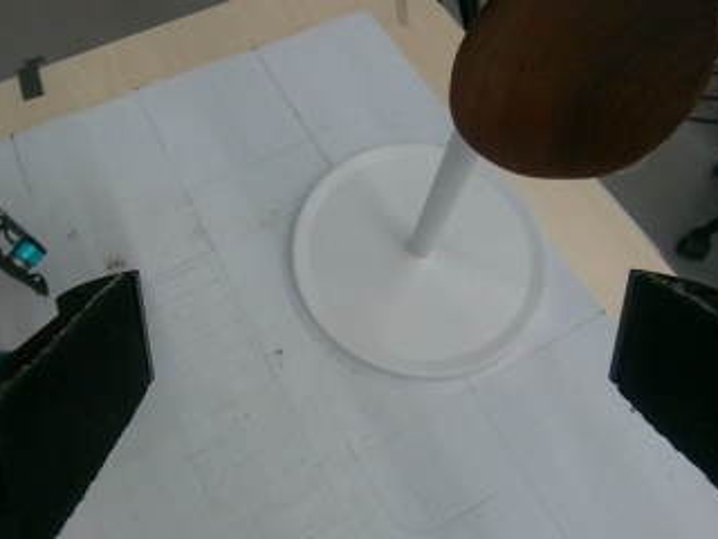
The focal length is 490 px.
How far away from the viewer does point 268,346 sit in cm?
37.5

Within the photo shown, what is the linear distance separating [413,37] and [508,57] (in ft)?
1.41

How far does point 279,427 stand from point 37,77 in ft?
1.46

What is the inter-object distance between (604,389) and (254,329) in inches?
10.64

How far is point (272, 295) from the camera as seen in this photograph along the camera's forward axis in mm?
392

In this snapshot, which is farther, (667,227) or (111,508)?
(667,227)

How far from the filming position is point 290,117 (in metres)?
0.46

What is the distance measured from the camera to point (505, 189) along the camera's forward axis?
1.423 ft

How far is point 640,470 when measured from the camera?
35.7 cm

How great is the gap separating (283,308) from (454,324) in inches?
5.27

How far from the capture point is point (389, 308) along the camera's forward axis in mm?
384

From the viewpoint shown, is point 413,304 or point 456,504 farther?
point 413,304

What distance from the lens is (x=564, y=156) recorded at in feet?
0.56

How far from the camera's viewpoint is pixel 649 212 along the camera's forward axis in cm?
120.4

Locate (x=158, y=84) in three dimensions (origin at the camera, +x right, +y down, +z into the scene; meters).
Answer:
(-0.200, -0.184, 0.470)

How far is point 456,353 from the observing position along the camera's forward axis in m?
0.37

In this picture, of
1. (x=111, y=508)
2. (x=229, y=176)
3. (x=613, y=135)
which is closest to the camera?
(x=613, y=135)

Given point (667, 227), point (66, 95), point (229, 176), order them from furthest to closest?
point (667, 227) → point (66, 95) → point (229, 176)

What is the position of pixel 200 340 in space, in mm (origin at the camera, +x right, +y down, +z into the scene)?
(-124, 55, 374)

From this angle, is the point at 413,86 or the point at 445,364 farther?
the point at 413,86

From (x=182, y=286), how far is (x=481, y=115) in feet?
0.97

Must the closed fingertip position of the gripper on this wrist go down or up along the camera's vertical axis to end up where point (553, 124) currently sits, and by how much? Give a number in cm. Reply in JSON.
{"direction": "up", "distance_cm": 5.4}

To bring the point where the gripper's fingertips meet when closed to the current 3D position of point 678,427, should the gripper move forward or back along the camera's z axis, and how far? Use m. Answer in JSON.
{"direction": "back", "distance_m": 0.031}

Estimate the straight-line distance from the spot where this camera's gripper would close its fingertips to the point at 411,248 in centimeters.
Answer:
29.1

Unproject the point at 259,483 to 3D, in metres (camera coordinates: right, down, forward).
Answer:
(-0.070, 0.150, 0.336)

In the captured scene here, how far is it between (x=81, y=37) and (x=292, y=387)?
138.2cm

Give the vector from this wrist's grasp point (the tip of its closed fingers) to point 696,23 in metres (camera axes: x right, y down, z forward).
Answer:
(0.084, -0.069, 0.016)
